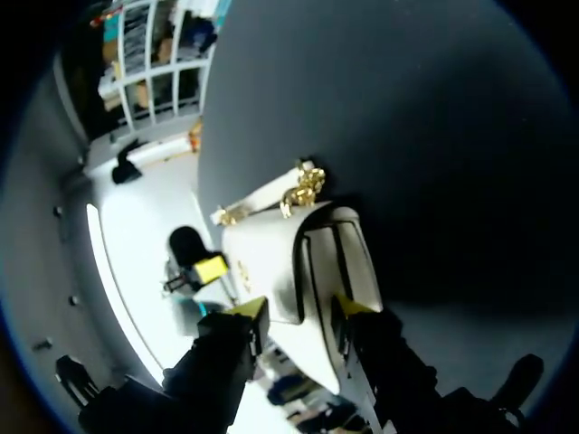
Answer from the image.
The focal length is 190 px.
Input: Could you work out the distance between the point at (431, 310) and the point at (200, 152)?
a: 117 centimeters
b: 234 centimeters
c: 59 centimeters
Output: c
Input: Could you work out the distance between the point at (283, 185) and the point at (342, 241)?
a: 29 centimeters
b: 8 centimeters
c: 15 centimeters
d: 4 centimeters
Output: b
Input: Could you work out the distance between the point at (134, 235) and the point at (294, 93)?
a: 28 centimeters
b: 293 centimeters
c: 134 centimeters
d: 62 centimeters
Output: b
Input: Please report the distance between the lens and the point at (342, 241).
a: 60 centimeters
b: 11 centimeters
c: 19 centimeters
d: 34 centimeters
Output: b
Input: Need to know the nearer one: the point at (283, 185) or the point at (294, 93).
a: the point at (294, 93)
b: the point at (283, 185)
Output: a
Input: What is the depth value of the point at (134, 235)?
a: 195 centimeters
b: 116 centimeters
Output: a
